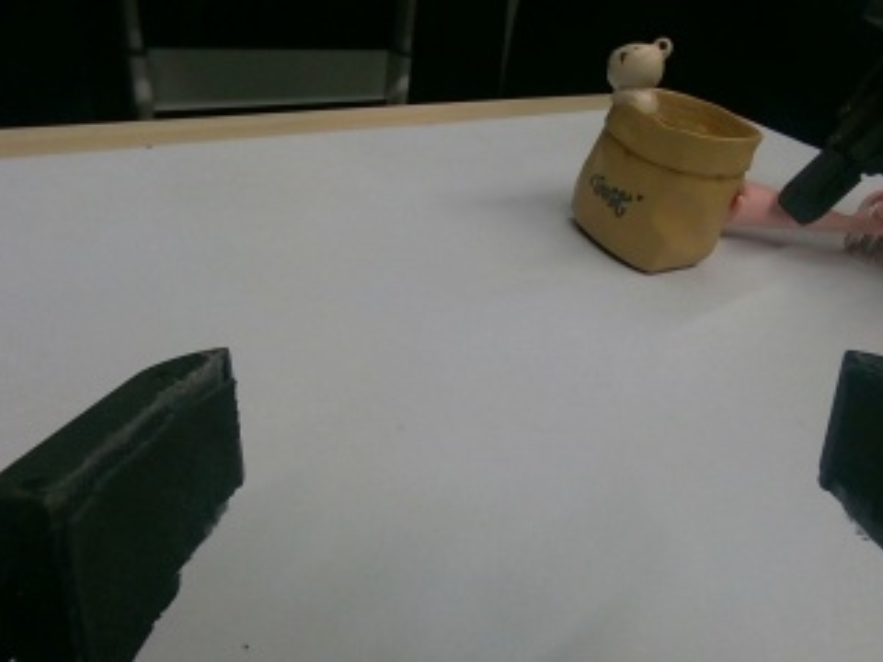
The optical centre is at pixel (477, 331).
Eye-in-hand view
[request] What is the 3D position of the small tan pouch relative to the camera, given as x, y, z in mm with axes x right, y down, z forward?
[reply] (93, -84, 289)
